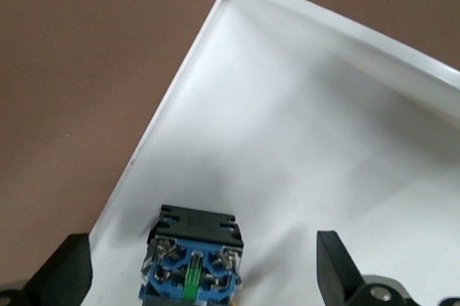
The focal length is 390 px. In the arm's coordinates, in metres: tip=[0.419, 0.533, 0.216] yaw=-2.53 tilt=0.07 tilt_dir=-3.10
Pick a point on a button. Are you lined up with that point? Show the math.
Button: pixel (192, 272)
Where the gripper would land: (203, 238)
Error right in the image ≈ -0.005 m
Error up in the image ≈ -0.003 m
Image right, in the arm's axes = (cos(yaw), sin(yaw)) = (cos(-2.53), sin(-2.53)) = (-0.819, -0.574)
Image up, in the arm's axes = (-sin(yaw), cos(yaw)) = (0.574, -0.819)
Move = error right × image right + error up × image up = -0.005 × (-0.819, -0.574) + (-0.003) × (0.574, -0.819) = (0.002, 0.005) m
Target = tip + move = (0.419, 0.533) + (0.002, 0.005) = (0.421, 0.538) m
Length of the move = √(0.002² + 0.005²) = 0.005 m
Lined up (within 0.02 m)? 0.005 < 0.02, so yes
